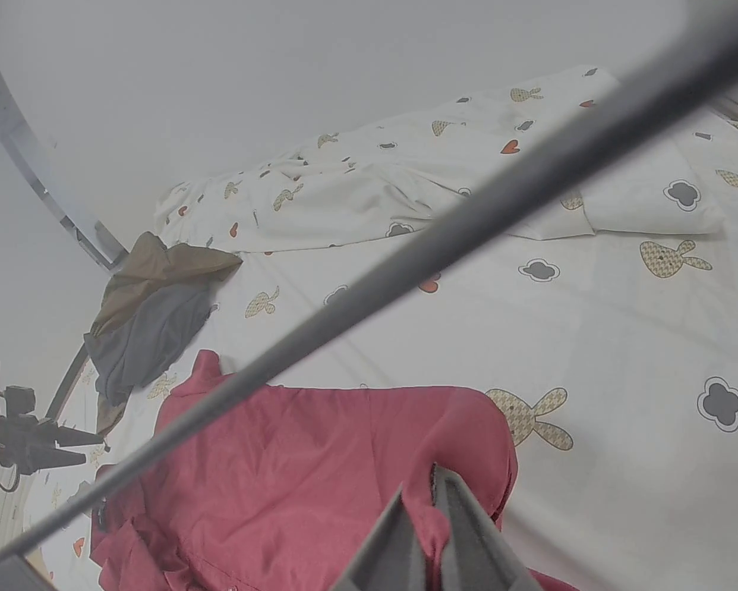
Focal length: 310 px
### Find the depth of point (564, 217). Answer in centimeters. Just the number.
31.0

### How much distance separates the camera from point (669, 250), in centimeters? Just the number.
24.8

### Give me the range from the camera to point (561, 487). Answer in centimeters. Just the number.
17.3

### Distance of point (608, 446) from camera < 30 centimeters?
Yes.

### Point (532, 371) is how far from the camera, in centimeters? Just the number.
24.8

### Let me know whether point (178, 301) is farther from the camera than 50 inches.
No.

